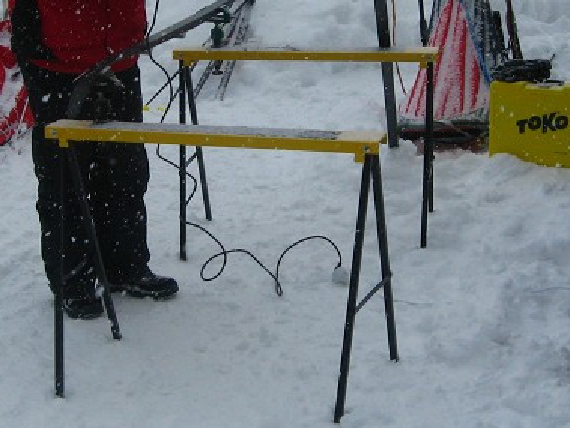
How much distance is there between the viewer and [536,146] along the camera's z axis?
468cm

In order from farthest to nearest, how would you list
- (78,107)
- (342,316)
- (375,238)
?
1. (375,238)
2. (342,316)
3. (78,107)

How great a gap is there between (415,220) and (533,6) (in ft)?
11.5

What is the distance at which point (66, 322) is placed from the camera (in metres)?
3.65

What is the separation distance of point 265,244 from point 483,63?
2.03 meters

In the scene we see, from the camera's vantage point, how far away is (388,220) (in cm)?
441

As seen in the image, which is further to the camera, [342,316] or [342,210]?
[342,210]

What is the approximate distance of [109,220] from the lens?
3.69m

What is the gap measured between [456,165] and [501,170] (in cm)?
32

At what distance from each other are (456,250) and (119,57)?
75.0 inches

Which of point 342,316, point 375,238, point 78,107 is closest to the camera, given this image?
point 78,107

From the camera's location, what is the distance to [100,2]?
3357 millimetres

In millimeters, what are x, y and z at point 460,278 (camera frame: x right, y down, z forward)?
(783, 279, 3877)

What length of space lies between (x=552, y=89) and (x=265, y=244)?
177 cm

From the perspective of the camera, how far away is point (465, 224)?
4327 mm

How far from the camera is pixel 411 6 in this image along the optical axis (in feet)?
25.1

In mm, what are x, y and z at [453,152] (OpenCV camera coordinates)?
(1029, -383, 5207)

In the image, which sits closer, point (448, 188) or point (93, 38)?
point (93, 38)

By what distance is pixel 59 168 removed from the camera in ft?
9.93

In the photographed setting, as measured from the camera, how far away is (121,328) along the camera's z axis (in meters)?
3.65

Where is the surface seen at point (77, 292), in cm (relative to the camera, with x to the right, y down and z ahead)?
(-89, 33, 370)

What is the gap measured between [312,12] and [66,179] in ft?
15.4
